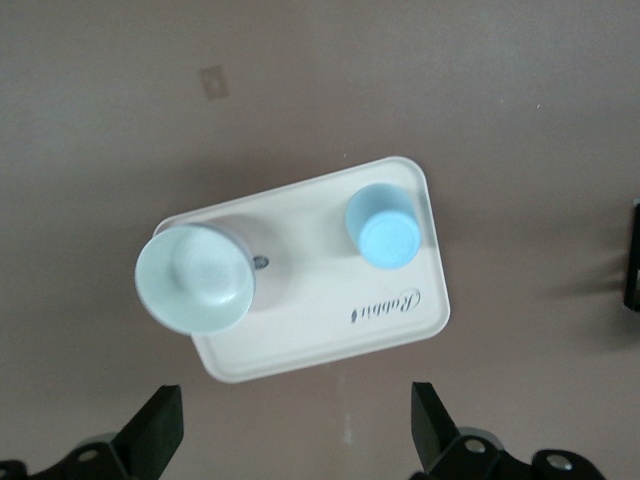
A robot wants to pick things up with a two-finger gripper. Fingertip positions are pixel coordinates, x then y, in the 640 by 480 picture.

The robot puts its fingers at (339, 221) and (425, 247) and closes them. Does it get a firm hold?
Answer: Yes

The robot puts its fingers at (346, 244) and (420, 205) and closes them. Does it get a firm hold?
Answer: Yes

